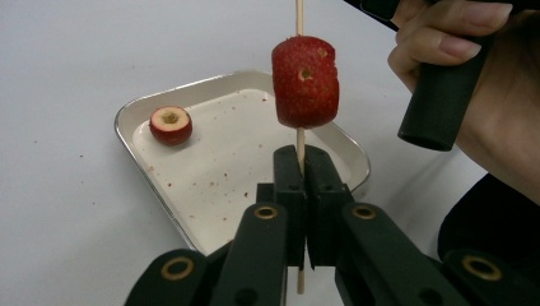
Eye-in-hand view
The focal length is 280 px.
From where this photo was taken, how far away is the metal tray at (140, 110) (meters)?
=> 0.207 m.
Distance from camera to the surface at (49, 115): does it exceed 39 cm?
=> Nope.
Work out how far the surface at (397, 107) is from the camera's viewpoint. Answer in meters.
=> 0.313 m.
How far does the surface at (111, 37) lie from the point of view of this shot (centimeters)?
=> 28.4 cm.
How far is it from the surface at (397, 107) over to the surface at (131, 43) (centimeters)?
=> 29.6 cm.
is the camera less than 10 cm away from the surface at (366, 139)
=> Nope.
